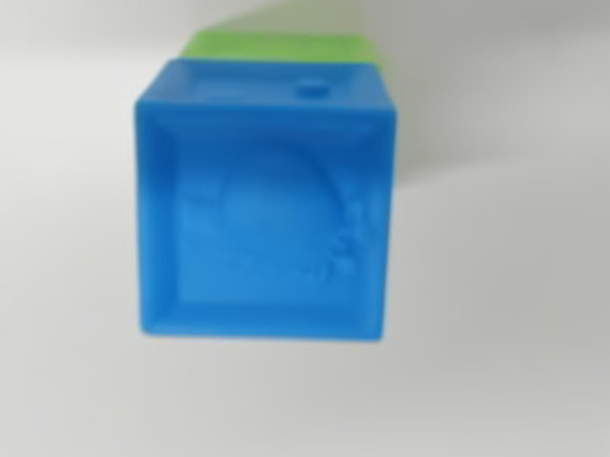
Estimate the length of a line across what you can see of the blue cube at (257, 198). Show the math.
True size ≈ 5.3 cm
Edge pixels: (140, 195), (390, 203)
Apparent size = √((390 - 140)² + (203 - 195)²) = 250 px
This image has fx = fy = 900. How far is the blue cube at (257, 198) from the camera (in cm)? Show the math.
Distance from the camera = focal length × true size / apparent size = 900 × 5.3 / 250 = 19.1 cm
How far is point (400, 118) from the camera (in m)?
0.291
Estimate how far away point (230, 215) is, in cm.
19.3
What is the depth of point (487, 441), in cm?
32.6
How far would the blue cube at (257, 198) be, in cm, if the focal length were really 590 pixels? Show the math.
Distance from the camera = focal length × true size / apparent size = 590 × 5.3 / 250 = 12.5 cm
